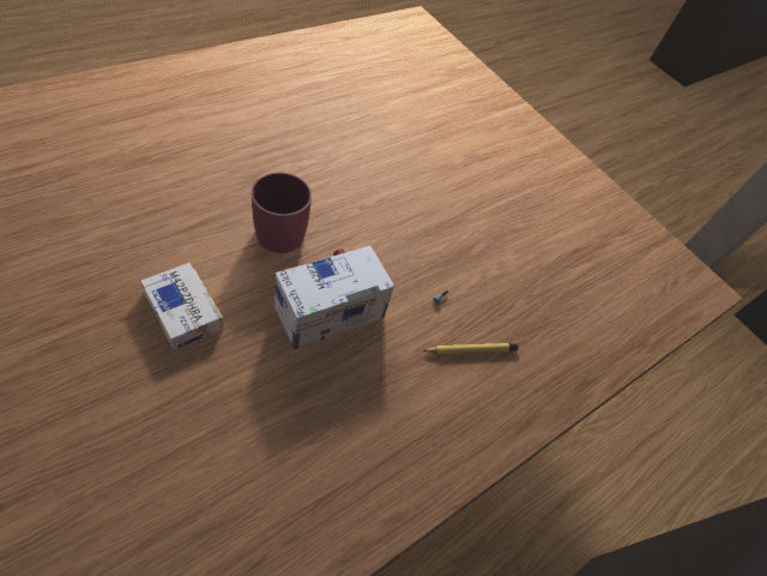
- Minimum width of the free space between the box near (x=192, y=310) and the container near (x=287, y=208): 3.3 inches
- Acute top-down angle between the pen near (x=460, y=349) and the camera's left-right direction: 8 deg
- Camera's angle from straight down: 36 deg
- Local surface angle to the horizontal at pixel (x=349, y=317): 90 deg
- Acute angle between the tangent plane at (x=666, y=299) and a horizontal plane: 0 deg
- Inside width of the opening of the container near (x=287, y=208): 2.5 inches
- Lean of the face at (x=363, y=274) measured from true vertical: 90 deg
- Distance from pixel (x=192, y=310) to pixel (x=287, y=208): 7.2 inches
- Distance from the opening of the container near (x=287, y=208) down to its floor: 2.7 inches
